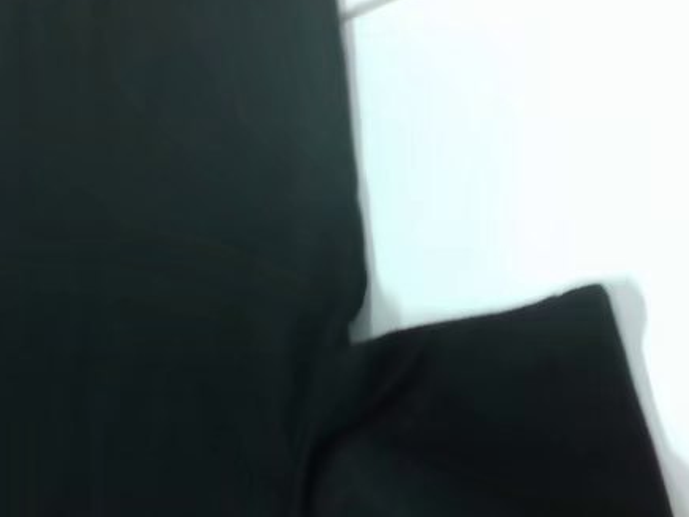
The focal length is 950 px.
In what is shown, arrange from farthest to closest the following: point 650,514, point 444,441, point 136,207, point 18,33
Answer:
point 18,33
point 136,207
point 444,441
point 650,514

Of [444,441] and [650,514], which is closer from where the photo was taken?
[650,514]

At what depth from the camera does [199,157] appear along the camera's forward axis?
0.37 meters

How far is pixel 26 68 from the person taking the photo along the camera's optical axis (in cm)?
44.9

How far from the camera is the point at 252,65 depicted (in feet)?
1.22

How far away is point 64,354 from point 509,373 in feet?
0.60

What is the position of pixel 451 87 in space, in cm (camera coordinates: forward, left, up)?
(32.0, -3.5, 5.6)

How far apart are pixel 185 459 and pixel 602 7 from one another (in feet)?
0.65

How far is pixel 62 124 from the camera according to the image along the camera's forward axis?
1.375ft

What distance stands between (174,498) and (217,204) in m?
0.11

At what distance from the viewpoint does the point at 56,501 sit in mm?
341

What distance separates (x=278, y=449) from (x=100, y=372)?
3.52 inches

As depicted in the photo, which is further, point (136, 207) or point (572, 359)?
point (136, 207)

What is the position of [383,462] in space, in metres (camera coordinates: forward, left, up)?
(0.279, -0.011, -0.060)

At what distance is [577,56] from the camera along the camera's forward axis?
300mm

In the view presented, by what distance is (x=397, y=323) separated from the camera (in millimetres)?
297

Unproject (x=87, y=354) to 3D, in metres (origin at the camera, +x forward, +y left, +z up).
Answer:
(0.359, 0.097, -0.036)

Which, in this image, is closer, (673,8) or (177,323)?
(673,8)

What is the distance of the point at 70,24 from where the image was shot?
1.456 ft

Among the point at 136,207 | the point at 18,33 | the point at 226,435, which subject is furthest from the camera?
the point at 18,33

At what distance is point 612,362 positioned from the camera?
256 mm

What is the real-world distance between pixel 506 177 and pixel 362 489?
10.4 centimetres

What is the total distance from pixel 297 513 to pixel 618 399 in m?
0.10
